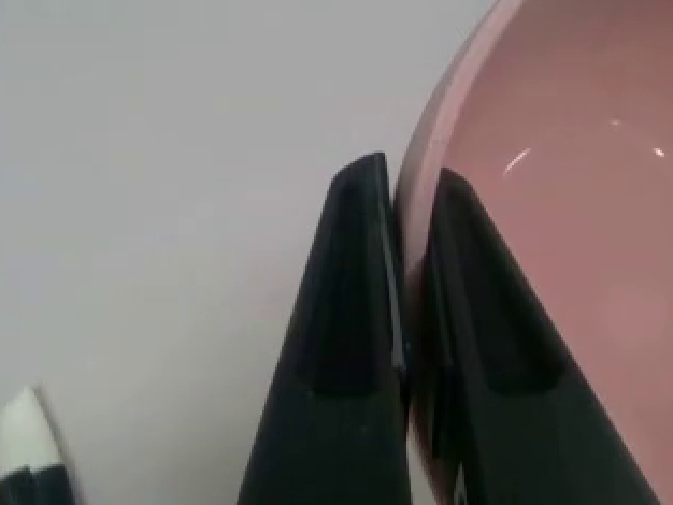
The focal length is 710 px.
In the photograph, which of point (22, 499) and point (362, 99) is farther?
point (362, 99)

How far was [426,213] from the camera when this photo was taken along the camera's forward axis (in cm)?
9.7

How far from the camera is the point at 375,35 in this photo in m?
0.488

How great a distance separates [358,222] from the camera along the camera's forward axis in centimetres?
9.6

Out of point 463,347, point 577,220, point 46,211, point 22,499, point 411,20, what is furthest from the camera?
point 411,20

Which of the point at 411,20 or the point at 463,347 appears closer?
the point at 463,347

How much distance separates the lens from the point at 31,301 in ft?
1.023

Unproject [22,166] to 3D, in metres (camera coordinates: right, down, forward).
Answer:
(-0.160, -0.044, 0.359)

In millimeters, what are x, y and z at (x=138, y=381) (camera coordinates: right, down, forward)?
(-82, 53, 298)

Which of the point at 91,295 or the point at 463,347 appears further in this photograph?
the point at 91,295

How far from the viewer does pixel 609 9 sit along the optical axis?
0.134 m

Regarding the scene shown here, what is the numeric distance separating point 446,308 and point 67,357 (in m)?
0.250

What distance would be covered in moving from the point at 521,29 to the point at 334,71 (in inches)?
13.43

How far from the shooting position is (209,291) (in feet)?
1.091

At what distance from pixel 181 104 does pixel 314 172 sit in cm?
9.1

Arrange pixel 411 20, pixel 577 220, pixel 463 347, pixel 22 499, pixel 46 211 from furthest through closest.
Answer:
pixel 411 20
pixel 46 211
pixel 22 499
pixel 577 220
pixel 463 347

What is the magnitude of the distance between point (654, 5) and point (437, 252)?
0.083 metres

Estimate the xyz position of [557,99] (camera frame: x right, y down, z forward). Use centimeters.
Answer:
(4.7, -3.2, 14.6)

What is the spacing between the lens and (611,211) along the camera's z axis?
0.157 metres

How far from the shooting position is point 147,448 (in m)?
0.281

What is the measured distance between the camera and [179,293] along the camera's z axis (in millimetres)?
329

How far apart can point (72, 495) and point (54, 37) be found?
0.283 m

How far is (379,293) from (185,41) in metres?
0.398
